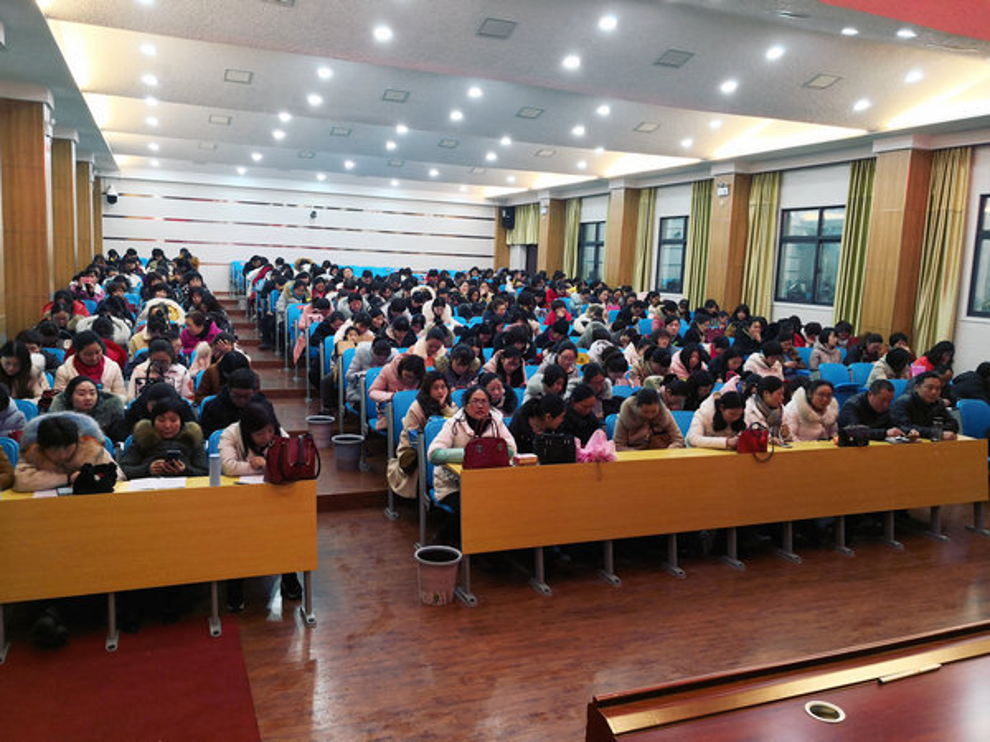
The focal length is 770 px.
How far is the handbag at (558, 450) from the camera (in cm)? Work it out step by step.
Edge pixels: (533, 449), (577, 449)
True span ≈ 25.9 cm
Span in the image = 577 - 533 = 44 px
Distance = focal length · true span / span in the image = 770 · 25.9 / 44 = 453.2 cm
